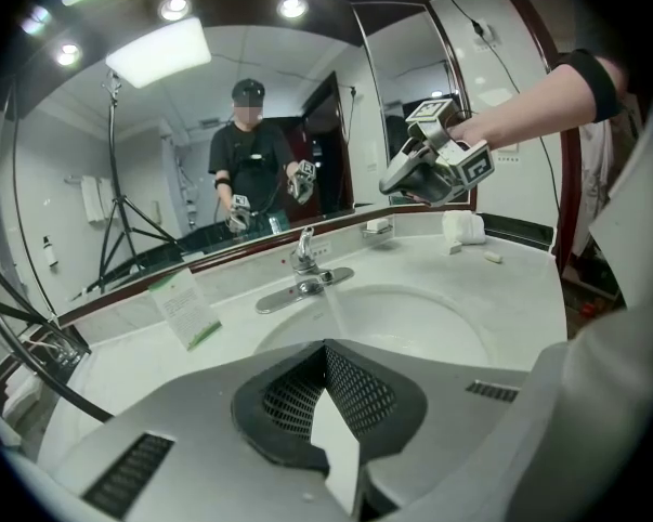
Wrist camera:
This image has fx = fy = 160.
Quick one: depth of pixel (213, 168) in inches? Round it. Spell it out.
thirty inches
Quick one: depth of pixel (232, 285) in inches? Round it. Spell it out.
sixteen inches
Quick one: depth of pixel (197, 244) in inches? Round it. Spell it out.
sixty-eight inches
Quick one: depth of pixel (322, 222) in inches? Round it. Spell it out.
nineteen inches
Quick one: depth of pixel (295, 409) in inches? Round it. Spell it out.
three inches
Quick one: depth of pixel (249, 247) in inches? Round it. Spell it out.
sixteen inches
